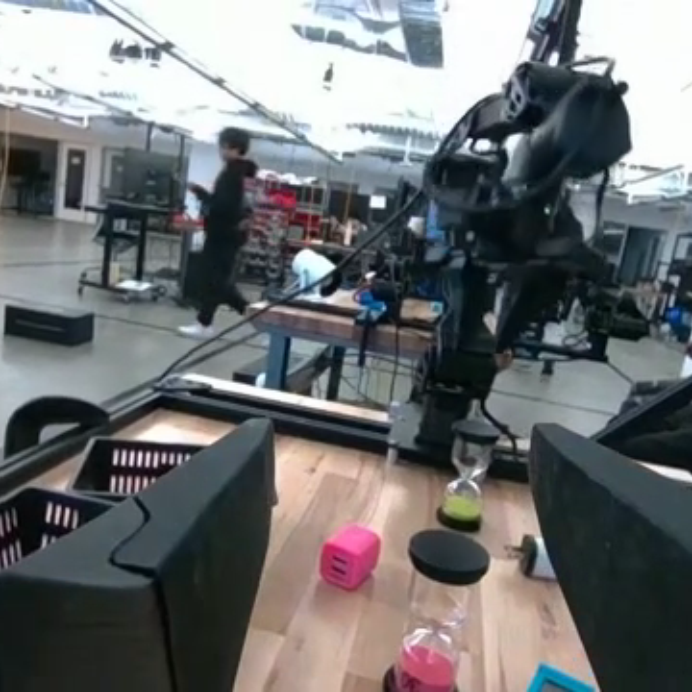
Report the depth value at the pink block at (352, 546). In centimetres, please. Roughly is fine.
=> 47cm
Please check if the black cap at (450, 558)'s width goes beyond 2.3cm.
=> yes
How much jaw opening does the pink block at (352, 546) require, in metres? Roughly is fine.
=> 0.04m
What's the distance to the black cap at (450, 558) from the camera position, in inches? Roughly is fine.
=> 13in
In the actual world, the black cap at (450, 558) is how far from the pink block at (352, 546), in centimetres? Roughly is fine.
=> 15cm
